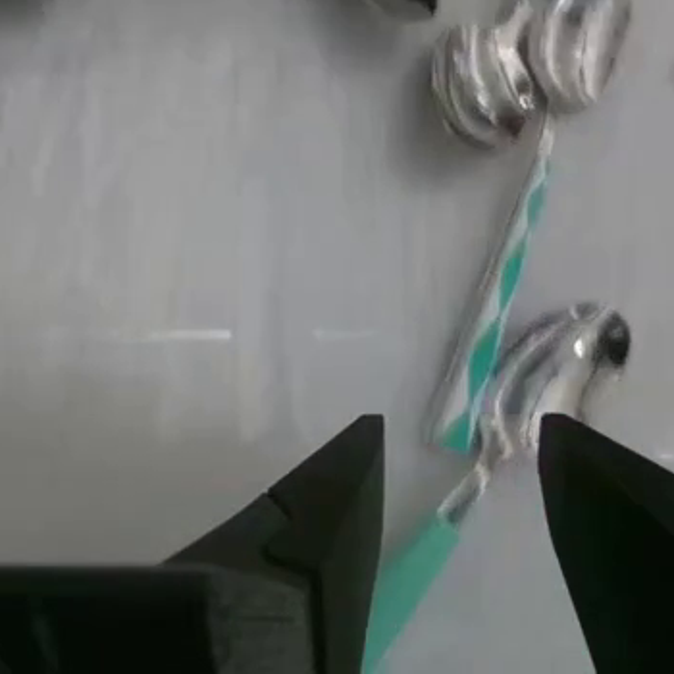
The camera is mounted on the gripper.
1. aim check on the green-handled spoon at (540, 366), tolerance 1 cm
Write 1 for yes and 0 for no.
0
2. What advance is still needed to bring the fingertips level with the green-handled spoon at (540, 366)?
I'd say 7.2 cm.
